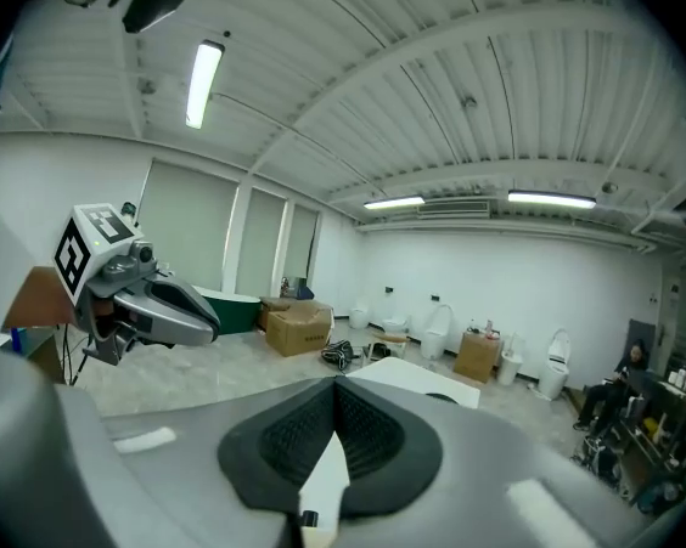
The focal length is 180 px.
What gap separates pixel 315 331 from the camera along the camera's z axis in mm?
2647

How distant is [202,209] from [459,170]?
4.134 metres

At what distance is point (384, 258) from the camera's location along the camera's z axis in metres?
4.873

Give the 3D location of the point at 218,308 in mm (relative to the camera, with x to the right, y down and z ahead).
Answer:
(-1846, 488, 2372)

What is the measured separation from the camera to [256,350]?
90.65 inches

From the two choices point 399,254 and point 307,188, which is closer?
point 307,188

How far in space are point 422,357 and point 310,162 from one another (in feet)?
13.390

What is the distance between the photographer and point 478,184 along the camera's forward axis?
248.0cm

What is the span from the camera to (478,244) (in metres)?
3.325

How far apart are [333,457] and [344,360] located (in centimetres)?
185.7

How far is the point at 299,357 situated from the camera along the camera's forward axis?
2.392 metres

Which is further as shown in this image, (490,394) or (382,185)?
(382,185)

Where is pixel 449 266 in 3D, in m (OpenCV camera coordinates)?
(2.303, -0.179, 3.720)

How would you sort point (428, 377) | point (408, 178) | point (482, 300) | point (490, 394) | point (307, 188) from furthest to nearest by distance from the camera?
1. point (307, 188)
2. point (482, 300)
3. point (408, 178)
4. point (490, 394)
5. point (428, 377)

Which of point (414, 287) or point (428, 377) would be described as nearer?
point (428, 377)

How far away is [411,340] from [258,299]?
347.5cm

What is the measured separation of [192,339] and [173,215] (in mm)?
3649

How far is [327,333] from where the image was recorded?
282.9cm

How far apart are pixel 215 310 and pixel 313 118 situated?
2.795 metres

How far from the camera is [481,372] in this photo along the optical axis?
7.707 ft

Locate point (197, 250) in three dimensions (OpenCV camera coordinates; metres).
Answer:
(-2.574, -0.448, 2.746)

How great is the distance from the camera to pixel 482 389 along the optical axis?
81.72 inches

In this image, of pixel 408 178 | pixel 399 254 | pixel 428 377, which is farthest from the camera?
pixel 399 254
